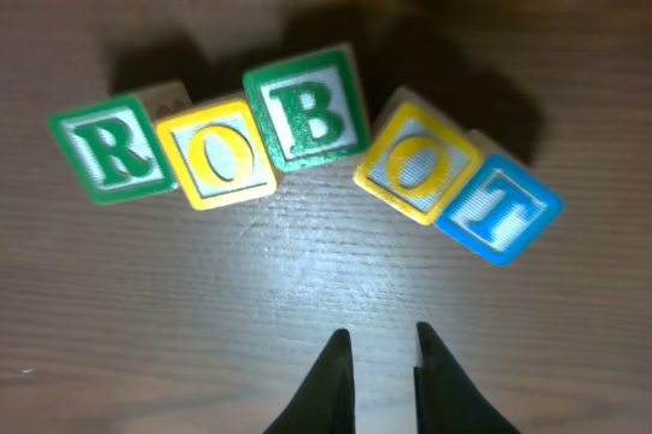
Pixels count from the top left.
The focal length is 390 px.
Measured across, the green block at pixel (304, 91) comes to 3.1 centimetres.
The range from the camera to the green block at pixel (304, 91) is 10.8 centimetres.
